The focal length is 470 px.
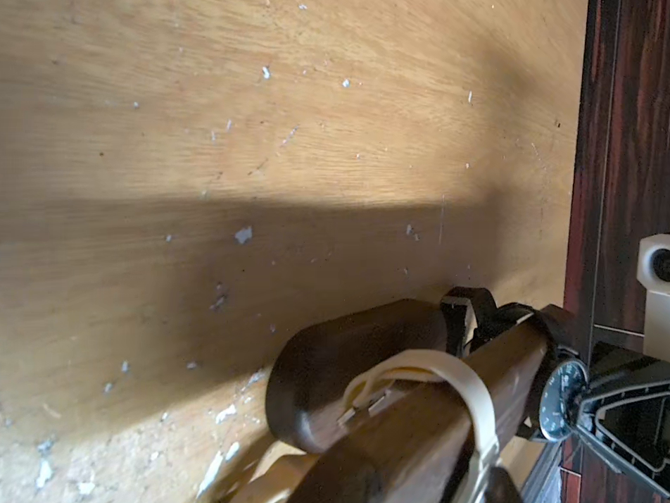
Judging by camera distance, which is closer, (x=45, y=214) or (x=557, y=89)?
(x=45, y=214)

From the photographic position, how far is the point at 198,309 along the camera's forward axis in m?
0.175

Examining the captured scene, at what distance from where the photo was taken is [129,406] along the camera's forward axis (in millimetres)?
162

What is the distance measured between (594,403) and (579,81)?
0.470 metres

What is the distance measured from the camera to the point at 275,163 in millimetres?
193

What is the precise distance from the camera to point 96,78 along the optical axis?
140 mm

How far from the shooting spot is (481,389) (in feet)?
0.509

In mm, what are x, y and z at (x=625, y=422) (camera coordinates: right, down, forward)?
(163, 90, 246)

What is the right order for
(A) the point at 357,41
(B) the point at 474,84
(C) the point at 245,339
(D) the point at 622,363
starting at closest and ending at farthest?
(C) the point at 245,339
(A) the point at 357,41
(D) the point at 622,363
(B) the point at 474,84

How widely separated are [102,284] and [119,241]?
0.012 metres

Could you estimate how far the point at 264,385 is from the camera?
0.673ft

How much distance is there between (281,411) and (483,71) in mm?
263

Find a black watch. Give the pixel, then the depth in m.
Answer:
(559,402), 0.228 m

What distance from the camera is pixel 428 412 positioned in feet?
0.475

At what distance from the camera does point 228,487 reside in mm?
197

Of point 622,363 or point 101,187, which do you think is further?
point 622,363

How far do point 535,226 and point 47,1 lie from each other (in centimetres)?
45.9

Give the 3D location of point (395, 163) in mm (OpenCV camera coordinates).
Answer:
(35, -46, 259)
